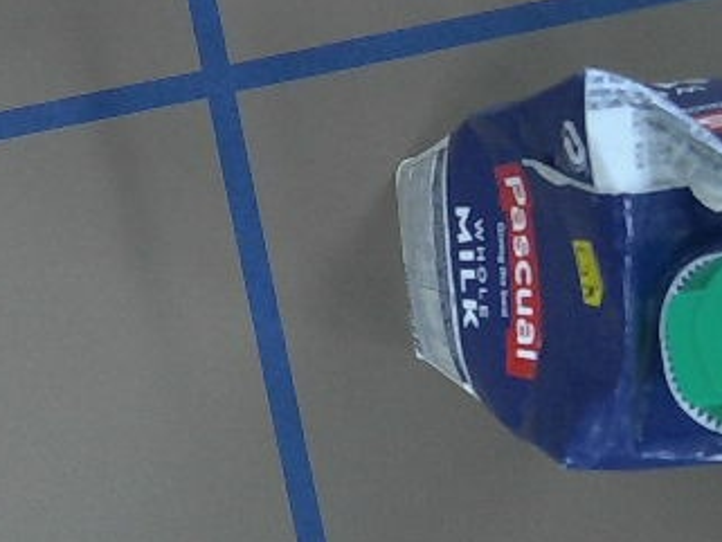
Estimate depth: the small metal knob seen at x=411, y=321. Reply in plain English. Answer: I'd need a view that shows the small metal knob, and this one doesn't.
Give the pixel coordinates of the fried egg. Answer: No fried egg in view, so I can't say.
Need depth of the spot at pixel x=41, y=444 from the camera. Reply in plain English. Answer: Roughly 367 mm.
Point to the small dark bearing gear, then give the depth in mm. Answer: There isn't a small dark bearing gear in this view.
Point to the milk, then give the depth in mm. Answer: x=689, y=279, 188 mm
